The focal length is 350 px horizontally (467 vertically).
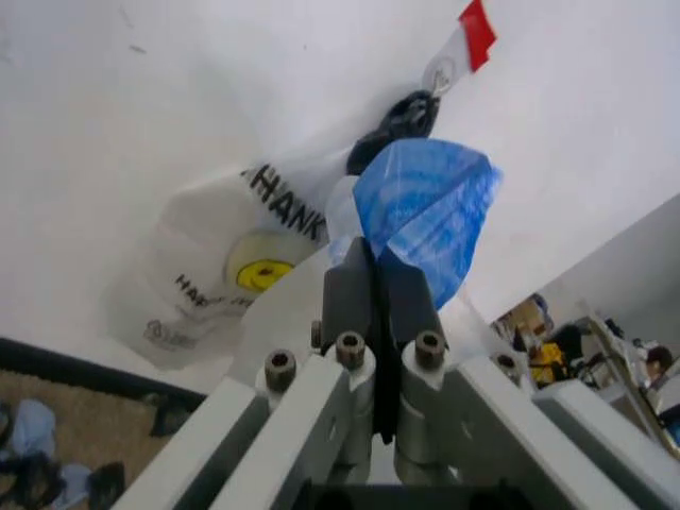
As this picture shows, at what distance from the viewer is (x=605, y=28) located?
0.40 m

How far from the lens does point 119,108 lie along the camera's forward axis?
32.8cm

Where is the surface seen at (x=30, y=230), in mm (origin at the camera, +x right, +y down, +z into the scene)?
(-346, -21, 382)

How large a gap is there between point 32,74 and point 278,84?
0.696 feet

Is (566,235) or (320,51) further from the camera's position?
(566,235)

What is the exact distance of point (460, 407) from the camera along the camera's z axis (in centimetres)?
7.4

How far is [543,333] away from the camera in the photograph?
4.28 m

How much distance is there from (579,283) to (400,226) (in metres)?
4.71

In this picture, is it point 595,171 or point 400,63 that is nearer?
point 400,63

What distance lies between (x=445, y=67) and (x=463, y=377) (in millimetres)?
364

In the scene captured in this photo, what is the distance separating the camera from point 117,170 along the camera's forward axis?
36.5 cm

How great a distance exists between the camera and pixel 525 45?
0.39 metres

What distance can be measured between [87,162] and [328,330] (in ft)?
1.22

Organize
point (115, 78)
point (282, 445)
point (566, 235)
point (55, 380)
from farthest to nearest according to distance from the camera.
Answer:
point (566, 235)
point (55, 380)
point (115, 78)
point (282, 445)

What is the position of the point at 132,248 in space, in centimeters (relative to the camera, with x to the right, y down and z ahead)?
(-25.5, -0.7, 42.4)

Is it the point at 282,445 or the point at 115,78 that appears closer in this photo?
the point at 282,445

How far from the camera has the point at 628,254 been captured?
3.71 metres

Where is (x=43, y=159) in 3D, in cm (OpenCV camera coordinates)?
(-29.5, -7.1, 34.0)

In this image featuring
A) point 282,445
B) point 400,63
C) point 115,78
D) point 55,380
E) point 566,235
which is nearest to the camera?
point 282,445

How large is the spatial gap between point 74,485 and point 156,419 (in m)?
0.14

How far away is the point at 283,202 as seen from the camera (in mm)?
390

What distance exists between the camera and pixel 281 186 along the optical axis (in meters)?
0.39

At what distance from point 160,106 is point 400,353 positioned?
1.101 feet
